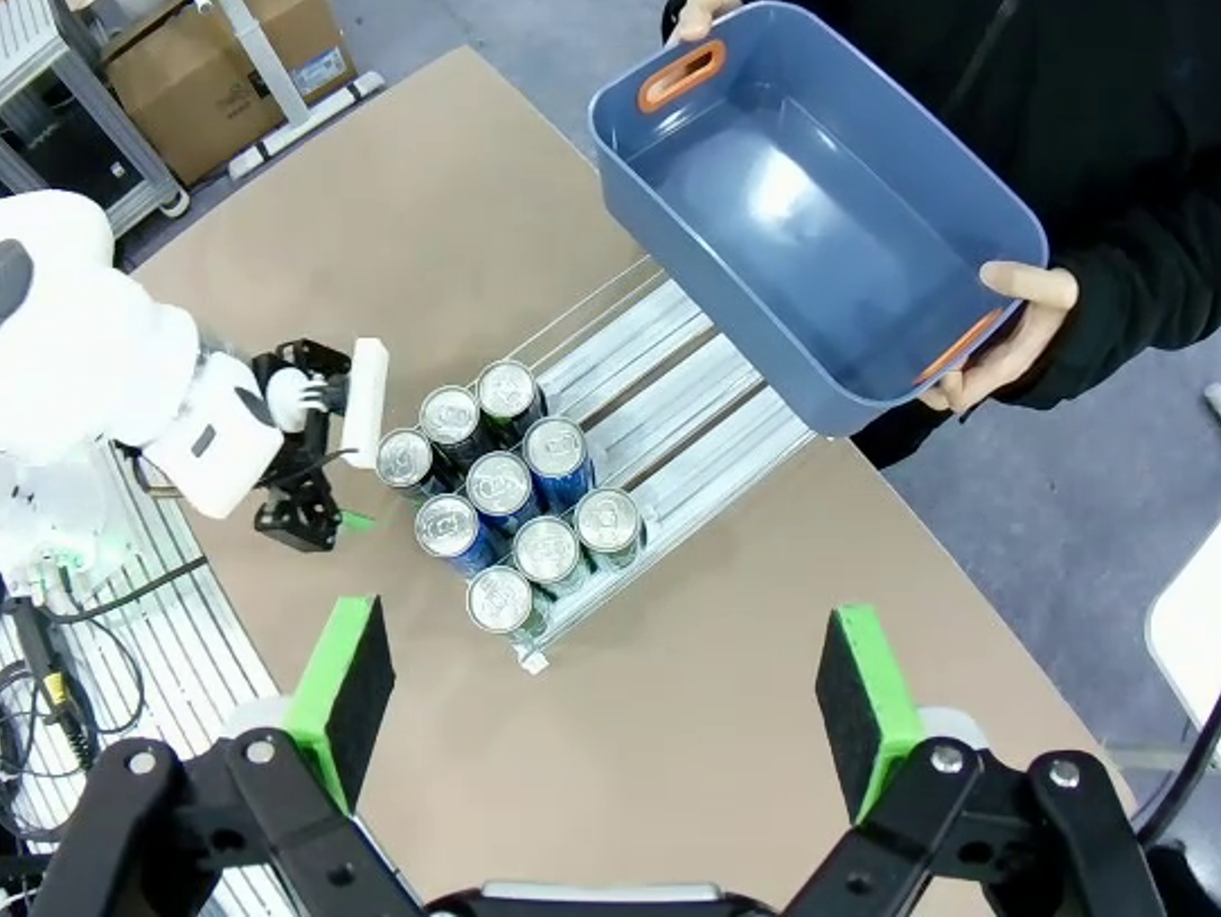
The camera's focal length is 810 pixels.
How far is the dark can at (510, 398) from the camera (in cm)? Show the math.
Real size ≈ 5.2 cm
Endpoints: (485, 416), (535, 382)
Size in the image = √((535 − 485)² + (416 − 382)²) = 60 px
Depth = focal length × real size ÷ size in the image = 810 × 5.2 ÷ 60 = 70.2 cm
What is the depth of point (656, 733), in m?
0.693
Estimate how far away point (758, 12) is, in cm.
54.9
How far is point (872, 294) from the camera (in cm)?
57.1
